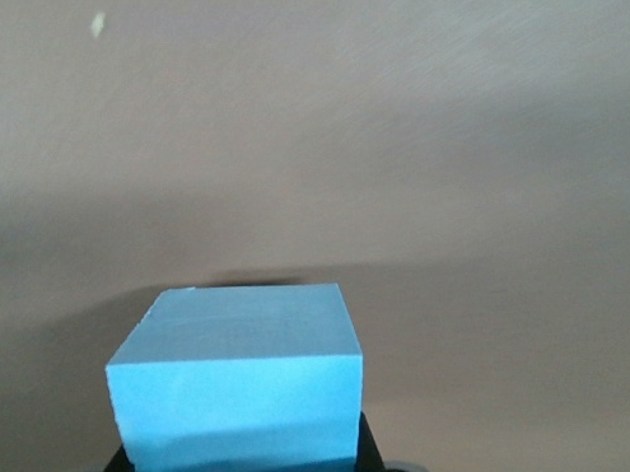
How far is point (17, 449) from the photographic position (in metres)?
0.196

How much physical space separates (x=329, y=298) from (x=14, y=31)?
0.144m

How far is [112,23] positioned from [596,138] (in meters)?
0.194

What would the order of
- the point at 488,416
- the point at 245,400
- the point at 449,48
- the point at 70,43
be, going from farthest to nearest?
the point at 488,416
the point at 449,48
the point at 70,43
the point at 245,400

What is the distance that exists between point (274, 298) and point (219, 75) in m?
0.086

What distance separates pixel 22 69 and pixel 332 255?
5.28 inches

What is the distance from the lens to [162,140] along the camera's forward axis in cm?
18.3

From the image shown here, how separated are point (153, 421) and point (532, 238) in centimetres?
16.9

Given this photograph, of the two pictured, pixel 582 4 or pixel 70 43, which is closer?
pixel 70 43

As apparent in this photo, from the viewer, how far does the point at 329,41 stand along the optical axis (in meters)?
0.186

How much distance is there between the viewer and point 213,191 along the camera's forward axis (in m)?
0.190

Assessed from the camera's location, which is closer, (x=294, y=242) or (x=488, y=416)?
(x=294, y=242)

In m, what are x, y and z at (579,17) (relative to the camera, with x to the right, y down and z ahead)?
(0.102, -0.085, 0.198)

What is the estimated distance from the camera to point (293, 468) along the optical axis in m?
0.125

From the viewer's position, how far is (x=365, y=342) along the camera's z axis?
21.0 centimetres

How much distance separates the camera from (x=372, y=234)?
0.665 ft

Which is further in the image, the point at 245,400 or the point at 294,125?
the point at 294,125

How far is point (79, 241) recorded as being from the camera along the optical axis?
0.185m

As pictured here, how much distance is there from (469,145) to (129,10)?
138 millimetres

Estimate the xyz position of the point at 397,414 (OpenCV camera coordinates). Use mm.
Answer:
(37, 80, 219)

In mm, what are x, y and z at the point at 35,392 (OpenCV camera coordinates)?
(-115, 64, 193)

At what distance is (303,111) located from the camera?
7.46 inches

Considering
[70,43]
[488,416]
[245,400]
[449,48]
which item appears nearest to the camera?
[245,400]
